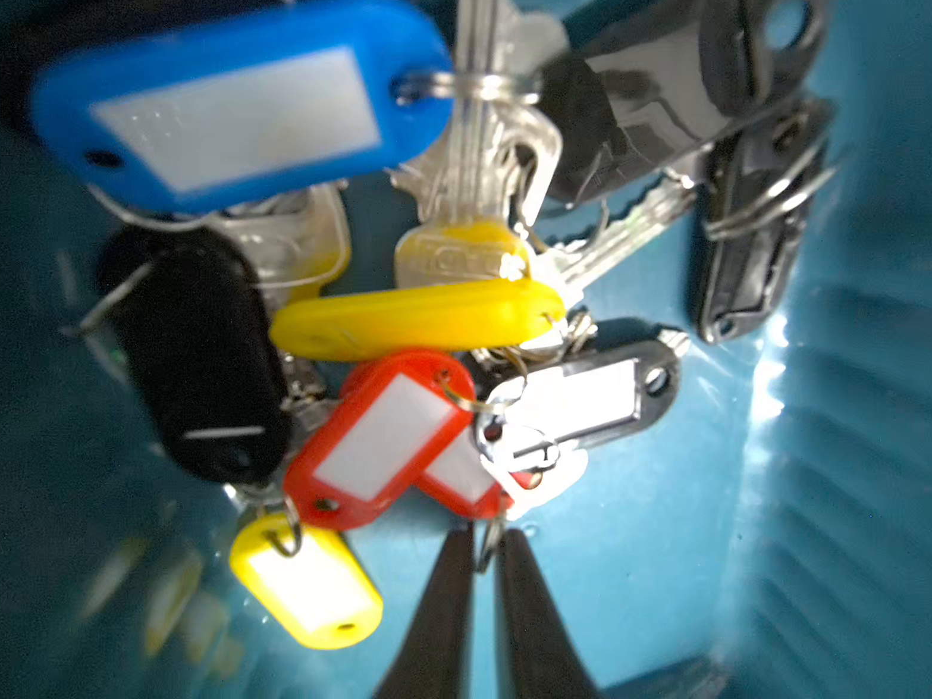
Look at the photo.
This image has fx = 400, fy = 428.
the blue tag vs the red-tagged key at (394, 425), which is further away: the red-tagged key
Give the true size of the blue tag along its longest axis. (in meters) ~0.048 meters
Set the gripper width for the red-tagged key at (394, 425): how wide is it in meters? ~0.022 meters
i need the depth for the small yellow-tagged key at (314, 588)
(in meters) ~0.090 meters
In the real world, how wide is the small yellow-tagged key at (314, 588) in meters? ~0.023 meters
